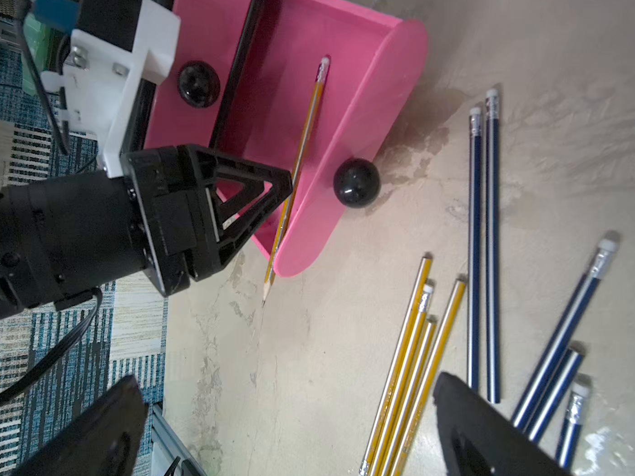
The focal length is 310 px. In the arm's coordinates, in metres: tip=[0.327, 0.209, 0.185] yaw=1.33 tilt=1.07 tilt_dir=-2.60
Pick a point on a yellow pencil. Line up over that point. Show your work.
Yellow pencil: at (324, 61)
Where the gripper would land: (496, 343)
Gap right in the picture ≈ -0.074 m
Gap up in the picture ≈ 0.201 m
Picture right, in the arm's axes = (cos(yaw), sin(yaw)) = (cos(1.33), sin(1.33)) = (0.238, 0.971)
Picture up, in the arm's axes = (-sin(yaw), cos(yaw)) = (-0.971, 0.238)
Move = gap right · picture right + gap up · picture up = -0.074 · (0.238, 0.971) + 0.201 · (-0.971, 0.238) = (-0.213, -0.024) m
Goal = tip + move = (0.327, 0.209) + (-0.213, -0.024) = (0.114, 0.185) m
Distance to move = √((-0.213)² + (-0.024)²) = 0.214 m
Lined up to begin with (within 0.02 m)? 0.214 ≥ 0.02, so no
